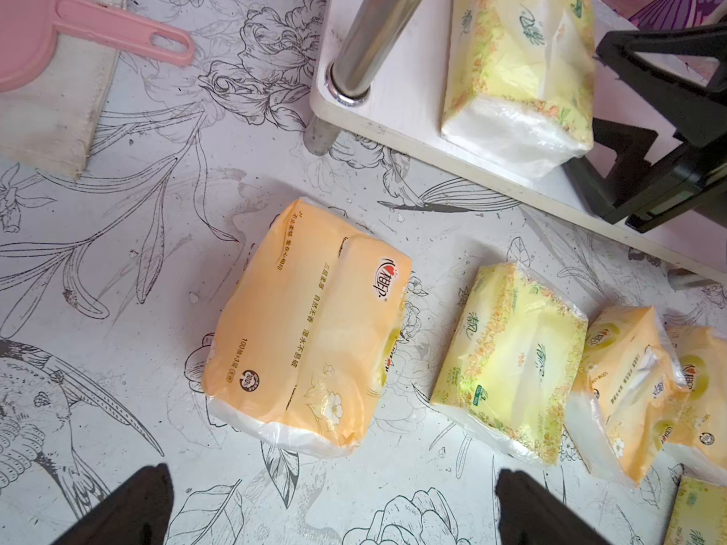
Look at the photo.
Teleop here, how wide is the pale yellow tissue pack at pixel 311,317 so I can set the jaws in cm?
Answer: 10.4
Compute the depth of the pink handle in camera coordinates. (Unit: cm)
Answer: 23.0
